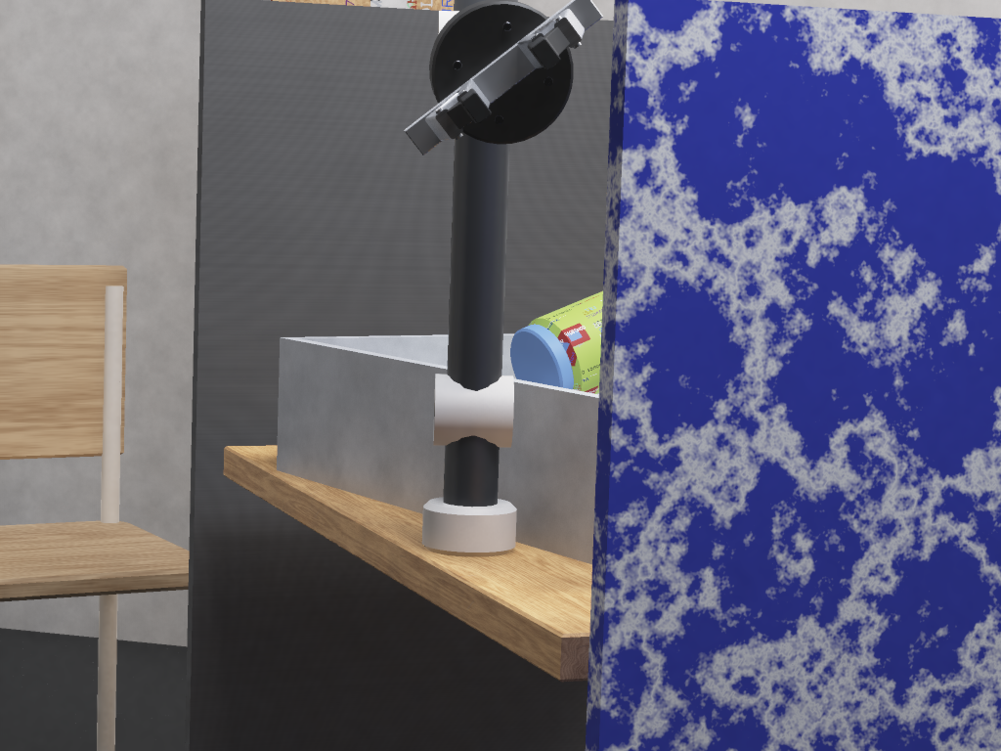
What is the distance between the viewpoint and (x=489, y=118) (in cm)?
123.7

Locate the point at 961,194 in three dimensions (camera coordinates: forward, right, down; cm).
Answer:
(134.9, 27.4, -10.8)

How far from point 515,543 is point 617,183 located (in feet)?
1.50

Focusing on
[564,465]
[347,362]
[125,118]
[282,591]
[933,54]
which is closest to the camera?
[933,54]

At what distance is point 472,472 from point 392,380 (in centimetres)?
23.9

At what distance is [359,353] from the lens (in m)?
1.91

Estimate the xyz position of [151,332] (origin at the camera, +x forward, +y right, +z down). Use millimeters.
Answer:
(4674, -719, -88)

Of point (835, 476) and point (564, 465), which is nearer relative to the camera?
point (835, 476)

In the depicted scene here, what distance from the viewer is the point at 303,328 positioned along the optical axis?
2.29 m

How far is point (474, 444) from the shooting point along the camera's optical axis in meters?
1.64

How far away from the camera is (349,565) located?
2338 mm

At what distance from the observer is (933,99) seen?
4.382ft

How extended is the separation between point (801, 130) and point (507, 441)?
1.382 ft

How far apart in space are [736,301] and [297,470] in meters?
0.78

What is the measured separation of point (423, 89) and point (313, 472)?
0.51 meters

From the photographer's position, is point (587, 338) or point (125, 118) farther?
point (125, 118)

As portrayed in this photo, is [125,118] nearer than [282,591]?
No

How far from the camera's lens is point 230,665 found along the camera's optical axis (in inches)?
90.72

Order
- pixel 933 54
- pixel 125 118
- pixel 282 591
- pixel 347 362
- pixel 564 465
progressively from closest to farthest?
1. pixel 933 54
2. pixel 564 465
3. pixel 347 362
4. pixel 282 591
5. pixel 125 118

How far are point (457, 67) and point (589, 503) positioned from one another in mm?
481

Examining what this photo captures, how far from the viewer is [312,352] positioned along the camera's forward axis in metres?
1.98

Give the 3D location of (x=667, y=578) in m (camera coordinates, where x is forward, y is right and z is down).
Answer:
(1.307, 0.096, 0.117)

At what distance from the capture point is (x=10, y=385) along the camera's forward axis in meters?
3.36
